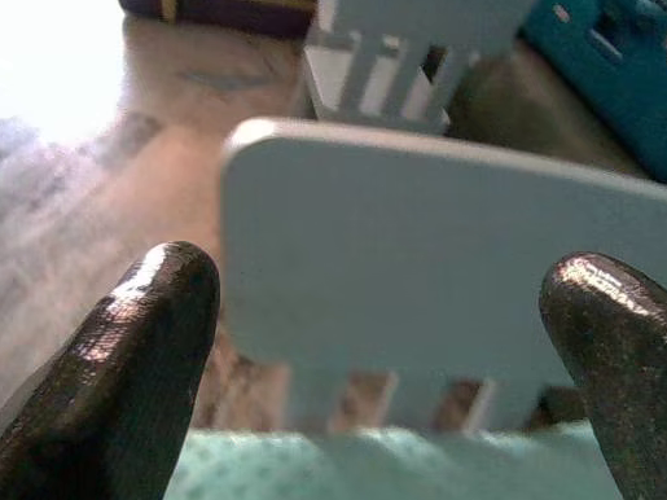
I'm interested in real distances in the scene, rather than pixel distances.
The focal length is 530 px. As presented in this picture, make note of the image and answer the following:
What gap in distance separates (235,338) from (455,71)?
2.638 feet

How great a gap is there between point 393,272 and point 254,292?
9.7 cm

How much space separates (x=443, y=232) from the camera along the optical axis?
0.355 m

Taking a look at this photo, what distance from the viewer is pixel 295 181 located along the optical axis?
0.324m

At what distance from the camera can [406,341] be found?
0.410 m

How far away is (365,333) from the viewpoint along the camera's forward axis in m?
0.402

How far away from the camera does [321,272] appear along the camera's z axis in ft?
1.194

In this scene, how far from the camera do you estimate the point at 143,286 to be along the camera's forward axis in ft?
0.271

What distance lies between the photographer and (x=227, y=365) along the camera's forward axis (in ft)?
3.003

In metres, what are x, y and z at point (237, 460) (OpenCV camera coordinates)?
(-0.068, 0.150, 0.382)

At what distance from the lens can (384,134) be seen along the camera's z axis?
1.112 feet

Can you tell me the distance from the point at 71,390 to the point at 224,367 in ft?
2.897

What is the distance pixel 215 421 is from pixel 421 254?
0.602 m

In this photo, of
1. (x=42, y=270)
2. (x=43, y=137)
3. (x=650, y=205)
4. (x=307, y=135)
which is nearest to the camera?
(x=307, y=135)

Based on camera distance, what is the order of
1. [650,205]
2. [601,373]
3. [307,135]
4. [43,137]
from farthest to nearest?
1. [43,137]
2. [650,205]
3. [307,135]
4. [601,373]

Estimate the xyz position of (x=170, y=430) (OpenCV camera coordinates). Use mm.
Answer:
(-25, 28, 82)

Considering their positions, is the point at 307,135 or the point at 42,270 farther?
the point at 42,270

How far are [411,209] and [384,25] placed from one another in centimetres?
67.1

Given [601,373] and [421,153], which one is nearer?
[601,373]

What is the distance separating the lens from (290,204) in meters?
0.332

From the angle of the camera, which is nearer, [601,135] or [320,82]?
[601,135]

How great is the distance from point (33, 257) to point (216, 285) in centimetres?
103.9

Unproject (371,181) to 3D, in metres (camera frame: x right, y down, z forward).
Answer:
(0.024, -0.043, 0.330)
